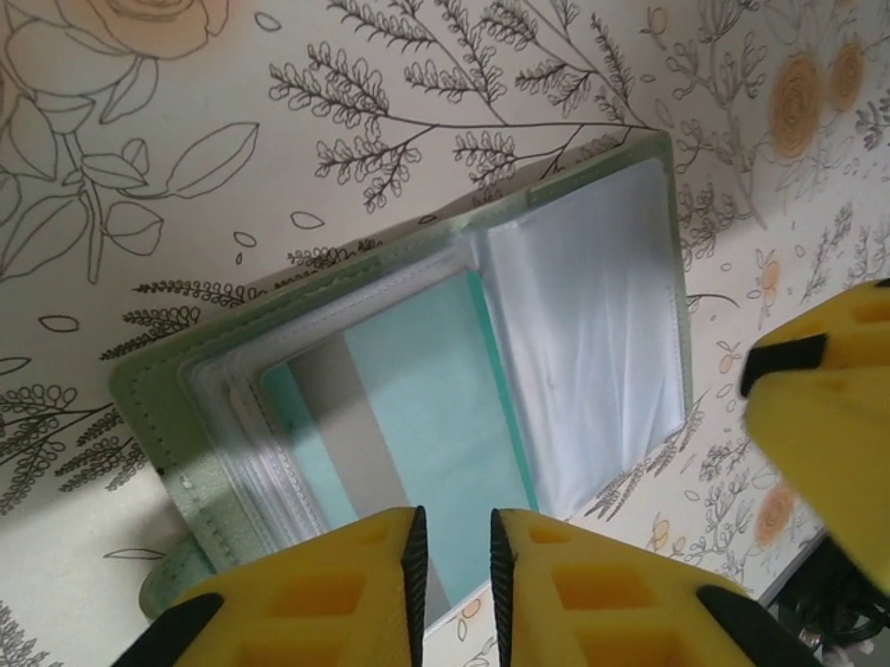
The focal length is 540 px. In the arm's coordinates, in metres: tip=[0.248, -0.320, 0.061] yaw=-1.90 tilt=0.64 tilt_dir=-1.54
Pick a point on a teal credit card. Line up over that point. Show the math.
Teal credit card: pixel (431, 403)
Going straight down, the gripper lands at: (364, 454)
Gap right in the picture ≈ 0.018 m
Gap up in the picture ≈ 0.009 m
Picture right, in the arm's axes = (cos(yaw), sin(yaw)) = (cos(-1.90), sin(-1.90)) = (-0.323, -0.946)
Picture up, in the arm's axes = (-sin(yaw), cos(yaw)) = (0.946, -0.323)
Move = gap right · picture right + gap up · picture up = 0.018 · (-0.323, -0.946) + 0.009 · (0.946, -0.323) = (0.003, -0.020) m
Target = tip + move = (0.248, -0.320) + (0.003, -0.020) = (0.251, -0.340) m
Distance to move = √(0.003² + (-0.020)²) = 0.02022 m
Lined up to begin with (within 0.02 m)? 0.02022 ≥ 0.02, so no
